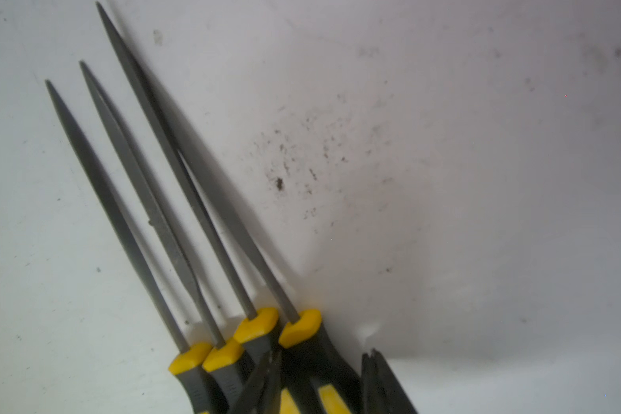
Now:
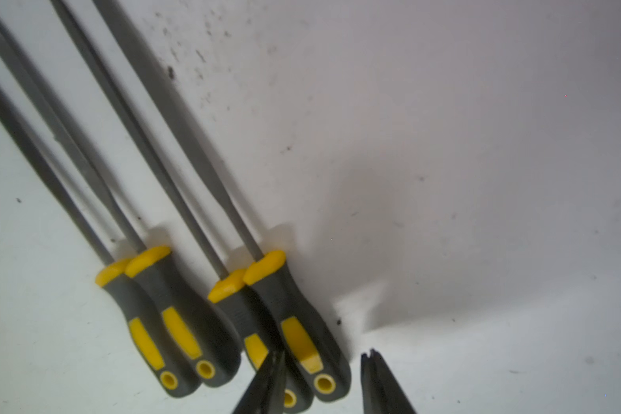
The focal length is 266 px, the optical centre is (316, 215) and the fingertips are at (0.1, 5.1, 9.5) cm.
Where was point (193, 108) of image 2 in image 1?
[288, 216]
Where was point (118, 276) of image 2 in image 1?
[194, 368]
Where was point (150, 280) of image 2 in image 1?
[227, 377]
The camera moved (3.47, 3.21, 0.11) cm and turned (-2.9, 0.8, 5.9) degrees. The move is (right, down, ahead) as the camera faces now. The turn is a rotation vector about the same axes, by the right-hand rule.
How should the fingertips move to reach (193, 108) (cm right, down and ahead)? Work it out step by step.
In image 1: (288, 216)
Lens distortion: small
Without the rotation = (288, 216) rotated by (2.9, -0.8, -5.9) degrees = (284, 206)
Disparity in y = 206 − 108 = 98 px
Pixels from centre = 206 − 215 = -9 px
Depth = (focal length × move down − pixels from centre × move ahead) ÷ disparity = (266 × 3.21 − (-9) × 0.11) ÷ 98 = (853.86 − (-0.99)) ÷ 98 = 854.85 ÷ 98 = 8.7 cm
Right of the camera ≈ -4.1 cm
Down from the camera ≈ -3.3 cm
From the fingertips = (right, down, depth) − fingertips = (-4.1, -3.3, 8.7) − (0.1, 5.1, 9.5) = (-4.2, -8.4, -0.8) cm
Is that point where the fingertips would close? no
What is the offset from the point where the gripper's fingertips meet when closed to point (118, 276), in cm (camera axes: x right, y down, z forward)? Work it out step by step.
In image 1: (194, 368)
Lens distortion: small
Without the rotation = (194, 368) rotated by (2.9, -0.8, -5.9) degrees = (208, 363)
Disparity in x = 208 − 118 = 90 px
Pixels from centre = 208 − 316 = -108 px
Depth = (focal length × move right − pixels from centre × move ahead) ÷ disparity = (266 × 3.47 − (-108) × 0.11) ÷ 90 = (923.02 − (-11.88)) ÷ 90 = 934.9 ÷ 90 = 10.4 cm
Right of the camera ≈ -7.8 cm
Down from the camera ≈ 2.2 cm
From the fingertips = (right, down, depth) − fingertips = (-7.8, 2.2, 10.4) − (0.1, 5.1, 9.5) = (-7.9, -2.9, 0.9) cm
Is that point where the fingertips would close? no
